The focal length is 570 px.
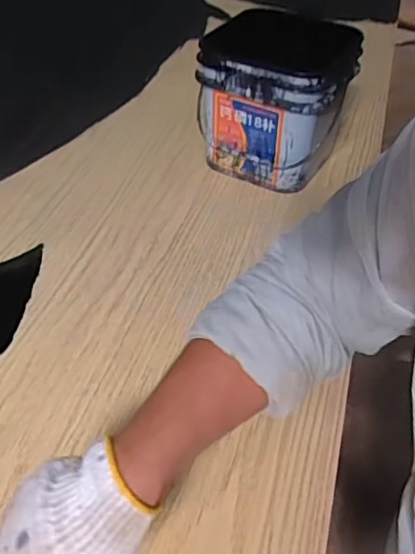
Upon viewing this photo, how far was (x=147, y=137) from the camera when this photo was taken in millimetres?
959

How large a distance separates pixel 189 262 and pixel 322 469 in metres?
0.316

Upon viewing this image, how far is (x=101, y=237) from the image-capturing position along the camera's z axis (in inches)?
31.02

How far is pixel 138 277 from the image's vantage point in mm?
739

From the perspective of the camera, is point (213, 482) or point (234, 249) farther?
point (234, 249)

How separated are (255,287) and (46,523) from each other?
0.219 metres

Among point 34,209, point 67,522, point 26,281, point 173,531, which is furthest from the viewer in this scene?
point 34,209

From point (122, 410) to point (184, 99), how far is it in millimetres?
635

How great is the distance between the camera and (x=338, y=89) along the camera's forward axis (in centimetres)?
77.5

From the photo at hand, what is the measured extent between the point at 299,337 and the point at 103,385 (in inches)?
10.69

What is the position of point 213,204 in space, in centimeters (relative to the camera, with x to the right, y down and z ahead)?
(0.8, -10.9, 84.6)

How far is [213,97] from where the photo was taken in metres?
0.828

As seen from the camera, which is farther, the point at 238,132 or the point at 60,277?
the point at 238,132

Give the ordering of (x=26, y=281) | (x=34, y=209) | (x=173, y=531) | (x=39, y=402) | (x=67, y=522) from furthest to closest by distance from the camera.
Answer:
(x=34, y=209) > (x=26, y=281) > (x=39, y=402) > (x=173, y=531) > (x=67, y=522)

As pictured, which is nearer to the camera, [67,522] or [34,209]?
[67,522]

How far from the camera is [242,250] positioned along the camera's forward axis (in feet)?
2.546

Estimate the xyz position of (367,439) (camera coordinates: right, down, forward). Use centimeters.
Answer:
(43.9, 44.2, 159.4)

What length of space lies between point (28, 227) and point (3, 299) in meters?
0.131

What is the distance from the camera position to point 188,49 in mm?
1195

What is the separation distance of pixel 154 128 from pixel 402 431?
1.114 meters

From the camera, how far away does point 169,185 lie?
881mm

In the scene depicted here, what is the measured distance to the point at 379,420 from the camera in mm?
1597

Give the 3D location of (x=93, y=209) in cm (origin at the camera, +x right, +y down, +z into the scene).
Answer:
(-16.7, -10.0, 82.9)
